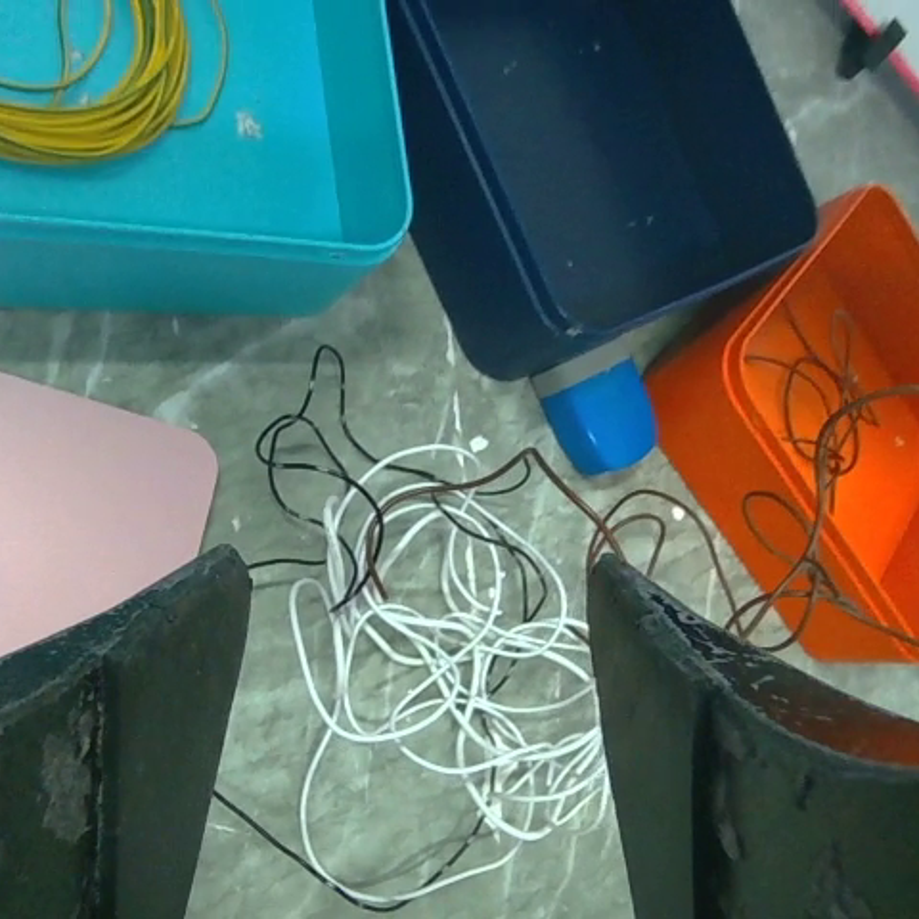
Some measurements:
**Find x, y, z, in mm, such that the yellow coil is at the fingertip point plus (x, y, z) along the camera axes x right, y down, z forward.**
(-123, -122, 110)

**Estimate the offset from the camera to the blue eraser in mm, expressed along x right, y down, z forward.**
(64, -22, 346)

